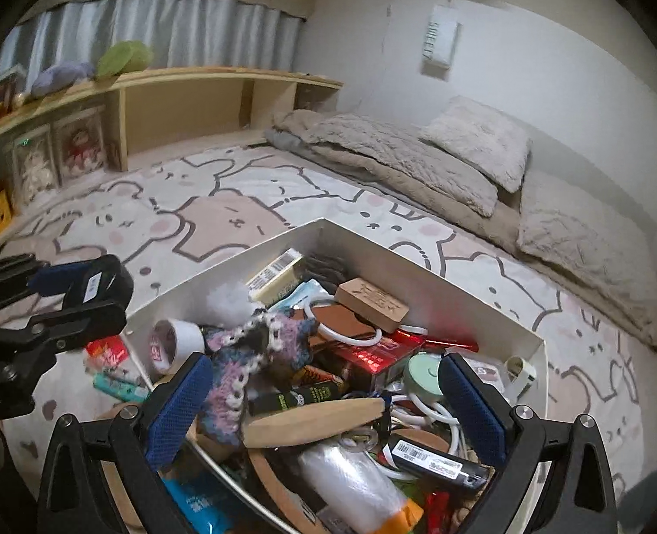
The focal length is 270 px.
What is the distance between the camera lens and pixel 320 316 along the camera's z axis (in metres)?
0.249

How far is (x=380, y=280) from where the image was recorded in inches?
12.24

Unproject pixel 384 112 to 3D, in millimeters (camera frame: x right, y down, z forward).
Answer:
(263, -725, 1087)

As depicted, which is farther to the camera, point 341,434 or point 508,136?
point 508,136

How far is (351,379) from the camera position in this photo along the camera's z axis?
0.209 meters

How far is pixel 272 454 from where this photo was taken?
140 millimetres

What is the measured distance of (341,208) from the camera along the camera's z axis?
63.0 centimetres

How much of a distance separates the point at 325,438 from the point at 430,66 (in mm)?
1293

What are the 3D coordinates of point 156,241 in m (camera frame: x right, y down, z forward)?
(-0.306, -0.048, 0.405)

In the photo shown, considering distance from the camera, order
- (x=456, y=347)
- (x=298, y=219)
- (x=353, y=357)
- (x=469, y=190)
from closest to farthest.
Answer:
(x=353, y=357)
(x=456, y=347)
(x=298, y=219)
(x=469, y=190)

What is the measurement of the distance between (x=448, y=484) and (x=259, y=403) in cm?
14.0

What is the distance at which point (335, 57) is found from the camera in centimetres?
105.6

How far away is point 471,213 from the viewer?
0.676m

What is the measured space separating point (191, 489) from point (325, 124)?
38.17 inches

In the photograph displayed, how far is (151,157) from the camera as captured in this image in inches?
26.00

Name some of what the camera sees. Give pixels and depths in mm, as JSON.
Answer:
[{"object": "barcode label", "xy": [436, 459], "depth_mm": 133}, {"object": "wooden block", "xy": [372, 303], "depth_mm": 272}, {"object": "teal tube", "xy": [119, 387], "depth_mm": 196}, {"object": "red packet", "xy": [380, 353], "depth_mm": 226}, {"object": "red wrapper", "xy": [107, 350], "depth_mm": 226}, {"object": "box", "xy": [367, 244], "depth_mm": 305}]

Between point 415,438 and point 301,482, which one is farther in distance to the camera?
point 415,438

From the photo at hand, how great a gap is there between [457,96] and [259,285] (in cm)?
109.7
